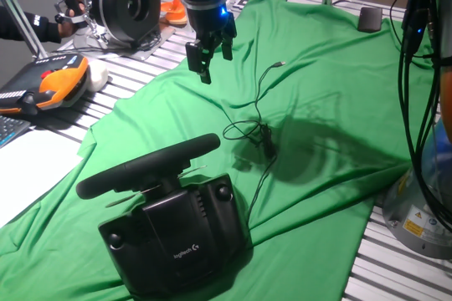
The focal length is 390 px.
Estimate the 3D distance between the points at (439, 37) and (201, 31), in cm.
42.5
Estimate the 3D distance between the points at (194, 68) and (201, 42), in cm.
5.2
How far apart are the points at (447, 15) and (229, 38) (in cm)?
45.3
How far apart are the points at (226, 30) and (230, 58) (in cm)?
6.1
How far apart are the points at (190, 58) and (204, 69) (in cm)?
3.9
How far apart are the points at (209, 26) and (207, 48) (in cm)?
5.5
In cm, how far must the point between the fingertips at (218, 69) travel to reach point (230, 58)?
4.3
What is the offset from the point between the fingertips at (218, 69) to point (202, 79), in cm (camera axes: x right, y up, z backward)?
-2.6, -2.8, 4.1
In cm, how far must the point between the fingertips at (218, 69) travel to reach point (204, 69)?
6.9
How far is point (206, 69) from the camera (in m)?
0.775
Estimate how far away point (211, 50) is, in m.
0.761
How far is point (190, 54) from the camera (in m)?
0.741
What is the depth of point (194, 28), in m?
0.734
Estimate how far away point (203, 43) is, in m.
0.746
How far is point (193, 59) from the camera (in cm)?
74.5
